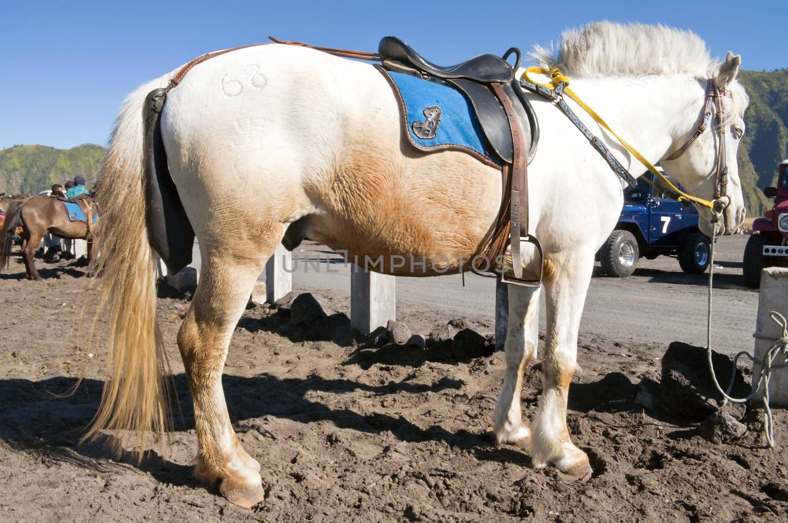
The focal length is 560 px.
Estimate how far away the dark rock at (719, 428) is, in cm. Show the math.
Endpoints: (707, 417), (737, 439)
True size ≈ 21.4 cm
Size in pixels = √((737 - 707)² + (439 - 417)²) = 37 px
Distance = focal length × true size / size in pixels = 560 × 21.4 / 37 = 323.9 cm
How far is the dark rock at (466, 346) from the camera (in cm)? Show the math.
Endpoints: (451, 344), (485, 344)
True size ≈ 29.2 cm
Size in pixels = 485 - 451 = 34 px
Distance = focal length × true size / size in pixels = 560 × 29.2 / 34 = 480.9 cm
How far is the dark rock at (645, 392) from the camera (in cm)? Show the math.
Endpoints: (647, 377), (647, 410)
True size ≈ 21.5 cm
Size in pixels = 410 - 377 = 33 px
Distance = focal length × true size / size in pixels = 560 × 21.5 / 33 = 364.8 cm
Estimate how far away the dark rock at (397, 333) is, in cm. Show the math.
Endpoints: (387, 332), (411, 332)
True size ≈ 22.2 cm
Size in pixels = 411 - 387 = 24 px
Distance = focal length × true size / size in pixels = 560 × 22.2 / 24 = 518.0 cm
